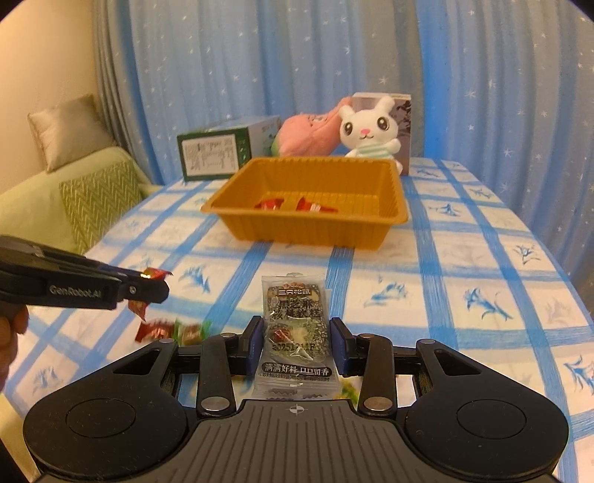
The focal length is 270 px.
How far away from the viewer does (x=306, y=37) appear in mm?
680

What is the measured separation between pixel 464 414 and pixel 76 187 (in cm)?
136.8

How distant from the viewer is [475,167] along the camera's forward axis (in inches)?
26.80

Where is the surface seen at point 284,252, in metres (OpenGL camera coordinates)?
(-0.016, 0.006, -0.379)

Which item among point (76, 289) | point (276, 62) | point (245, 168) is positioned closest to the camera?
point (76, 289)

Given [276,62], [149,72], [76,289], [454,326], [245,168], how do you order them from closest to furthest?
[76,289] → [454,326] → [245,168] → [276,62] → [149,72]

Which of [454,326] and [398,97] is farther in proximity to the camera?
[398,97]

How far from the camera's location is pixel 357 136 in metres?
0.518

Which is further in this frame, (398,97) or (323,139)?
(323,139)

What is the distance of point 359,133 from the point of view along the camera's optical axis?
51.2cm

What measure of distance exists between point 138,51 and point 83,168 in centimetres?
64.5

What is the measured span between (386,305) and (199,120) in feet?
3.776

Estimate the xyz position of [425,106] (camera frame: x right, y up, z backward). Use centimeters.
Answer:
(38.1, 44.6, -67.1)

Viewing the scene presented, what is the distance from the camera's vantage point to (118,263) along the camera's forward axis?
0.390m

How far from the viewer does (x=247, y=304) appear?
0.304 m

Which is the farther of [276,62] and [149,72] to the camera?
[149,72]

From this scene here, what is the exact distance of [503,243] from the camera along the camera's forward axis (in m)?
0.348

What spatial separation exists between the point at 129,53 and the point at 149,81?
0.825ft

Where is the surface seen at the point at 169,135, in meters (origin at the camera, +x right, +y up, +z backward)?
(-0.635, 0.608, -1.197)

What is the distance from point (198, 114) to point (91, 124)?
2.300 feet

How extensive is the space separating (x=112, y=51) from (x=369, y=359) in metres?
1.747

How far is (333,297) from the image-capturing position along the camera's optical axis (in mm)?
302

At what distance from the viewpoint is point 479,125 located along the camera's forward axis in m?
0.612
